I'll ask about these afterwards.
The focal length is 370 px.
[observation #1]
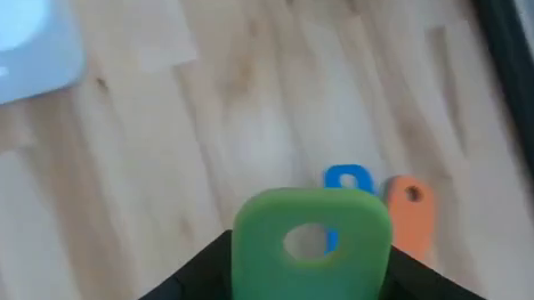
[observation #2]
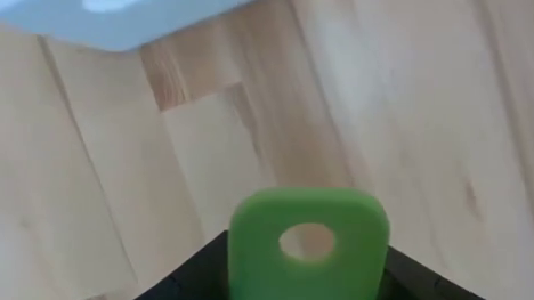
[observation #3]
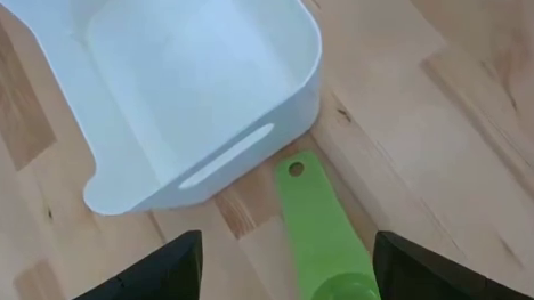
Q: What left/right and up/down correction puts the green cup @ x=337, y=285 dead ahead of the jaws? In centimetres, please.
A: Right: 3.6 cm, then down: 7.0 cm
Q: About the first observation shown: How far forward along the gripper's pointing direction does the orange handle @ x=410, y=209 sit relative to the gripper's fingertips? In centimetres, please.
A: 10.1 cm
